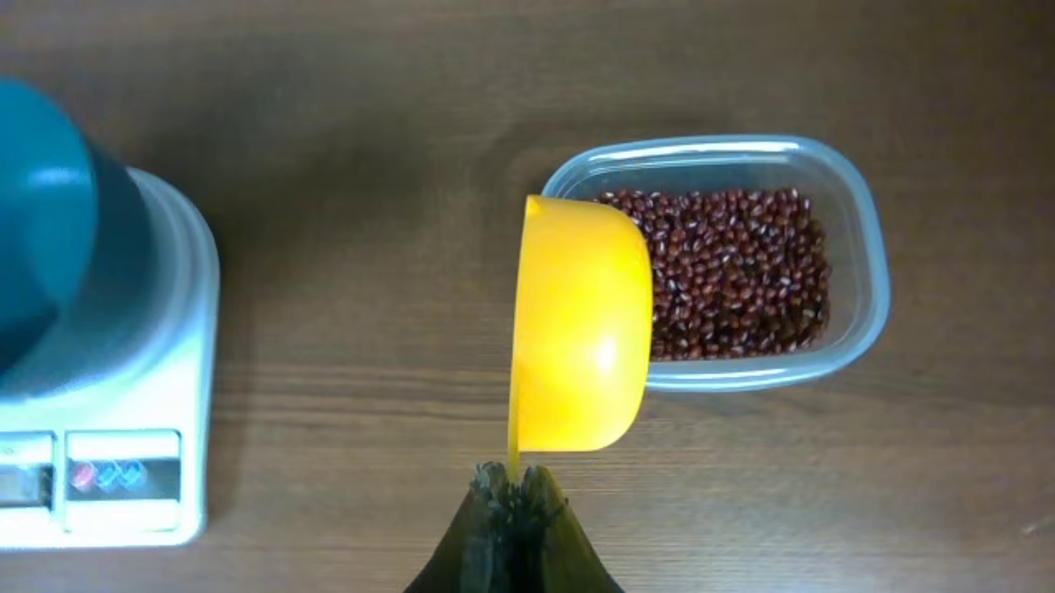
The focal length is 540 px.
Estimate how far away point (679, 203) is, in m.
0.288
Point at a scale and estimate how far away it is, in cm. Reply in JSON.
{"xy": [104, 397], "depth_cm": 30.3}
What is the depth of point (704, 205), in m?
0.287
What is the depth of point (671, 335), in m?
0.275
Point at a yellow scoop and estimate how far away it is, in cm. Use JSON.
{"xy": [577, 345], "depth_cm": 9.7}
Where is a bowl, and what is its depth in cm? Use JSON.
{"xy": [701, 163], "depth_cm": 26.9}
